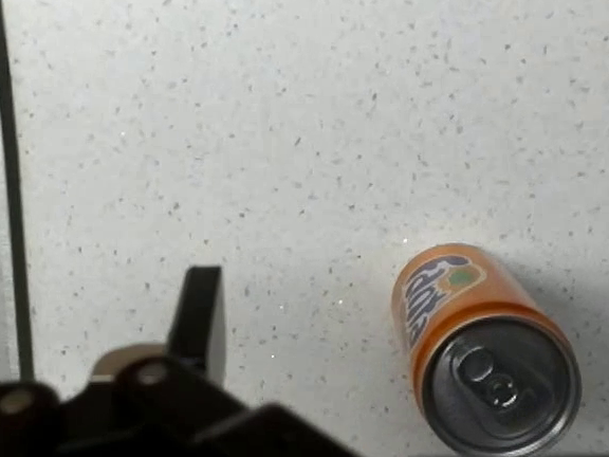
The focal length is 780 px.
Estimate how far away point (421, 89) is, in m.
0.349
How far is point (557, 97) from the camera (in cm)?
34.7
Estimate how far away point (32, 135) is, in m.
0.363
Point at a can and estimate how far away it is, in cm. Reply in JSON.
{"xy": [494, 360], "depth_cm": 26.0}
